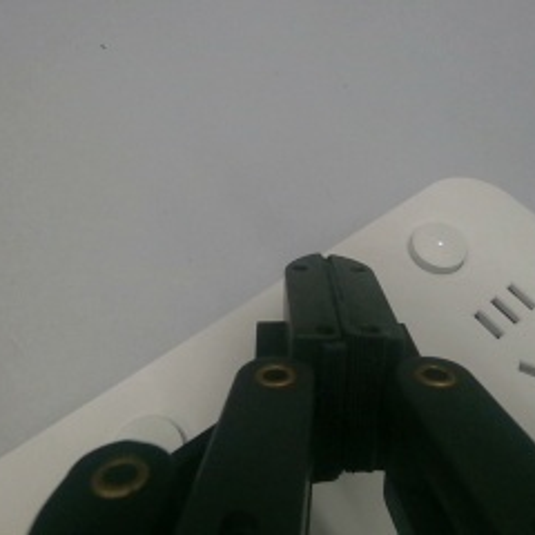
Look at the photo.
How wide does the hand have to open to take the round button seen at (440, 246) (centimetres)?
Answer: 1.4 centimetres
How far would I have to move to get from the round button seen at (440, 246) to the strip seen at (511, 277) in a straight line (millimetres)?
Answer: 19 millimetres
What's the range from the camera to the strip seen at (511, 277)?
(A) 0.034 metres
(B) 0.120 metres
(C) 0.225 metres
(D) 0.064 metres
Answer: B
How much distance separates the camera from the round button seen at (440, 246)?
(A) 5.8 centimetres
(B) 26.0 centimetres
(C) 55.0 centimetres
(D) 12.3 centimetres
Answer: D
